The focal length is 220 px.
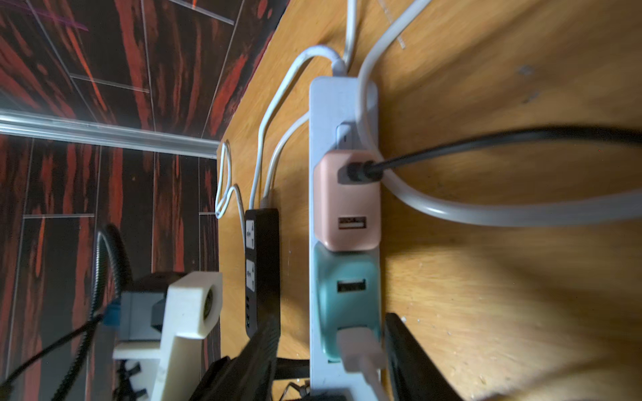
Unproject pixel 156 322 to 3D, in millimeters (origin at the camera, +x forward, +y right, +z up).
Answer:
(125, -94, -65)

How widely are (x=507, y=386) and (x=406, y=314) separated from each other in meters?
0.051

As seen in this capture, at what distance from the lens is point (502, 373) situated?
0.098 m

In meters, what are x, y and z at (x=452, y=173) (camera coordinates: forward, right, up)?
(0.116, 0.066, 0.012)

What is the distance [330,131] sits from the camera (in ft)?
0.432

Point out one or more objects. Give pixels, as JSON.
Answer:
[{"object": "black cable", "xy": [451, 146]}, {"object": "pink charger", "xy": [347, 201]}, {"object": "white plug", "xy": [359, 347]}]

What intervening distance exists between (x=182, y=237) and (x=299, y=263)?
56.1 cm

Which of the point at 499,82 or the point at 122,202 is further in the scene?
the point at 122,202

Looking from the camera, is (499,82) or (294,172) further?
(294,172)

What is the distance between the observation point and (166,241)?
0.629m

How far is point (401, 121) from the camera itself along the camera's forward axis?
5.56 inches

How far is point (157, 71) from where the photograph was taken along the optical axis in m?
0.414

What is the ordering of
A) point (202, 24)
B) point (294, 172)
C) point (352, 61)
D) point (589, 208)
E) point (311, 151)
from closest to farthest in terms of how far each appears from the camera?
point (589, 208) → point (311, 151) → point (352, 61) → point (294, 172) → point (202, 24)

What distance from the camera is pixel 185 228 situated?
0.663 m

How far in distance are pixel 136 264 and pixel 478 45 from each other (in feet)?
2.539

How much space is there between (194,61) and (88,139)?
392 mm

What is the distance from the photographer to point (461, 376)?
4.40 inches

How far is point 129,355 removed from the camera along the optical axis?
0.410 ft
